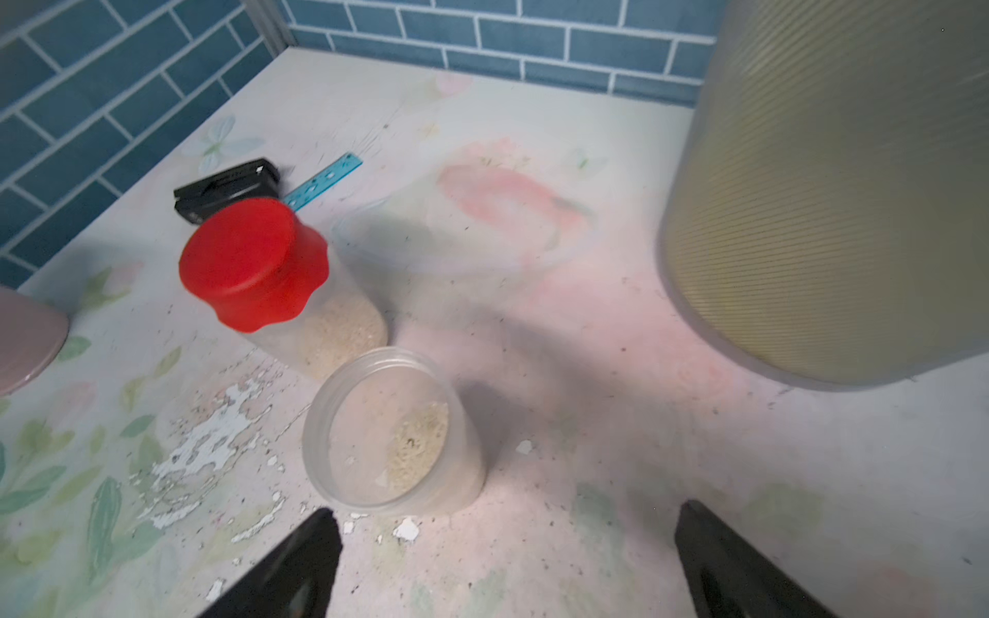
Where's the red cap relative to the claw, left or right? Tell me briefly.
Hmm, left.
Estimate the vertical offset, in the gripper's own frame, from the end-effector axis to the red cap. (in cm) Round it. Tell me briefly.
Approximately 3 cm up.
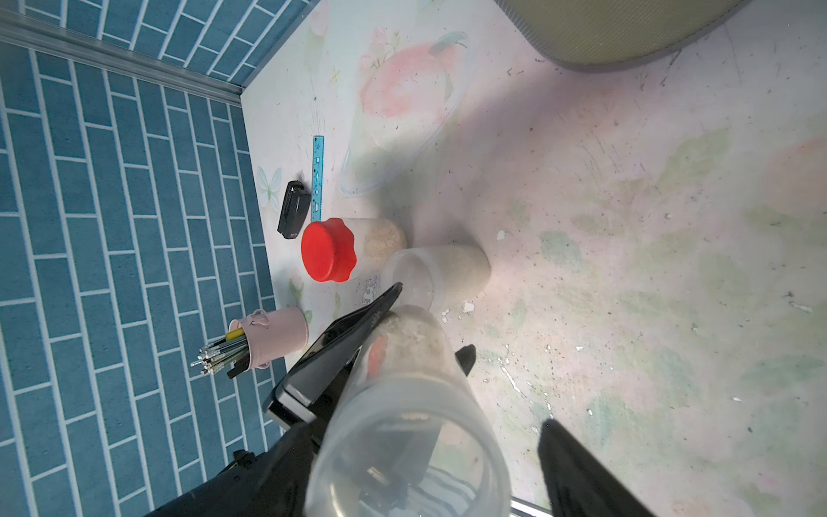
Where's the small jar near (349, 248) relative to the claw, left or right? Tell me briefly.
Hmm, left.
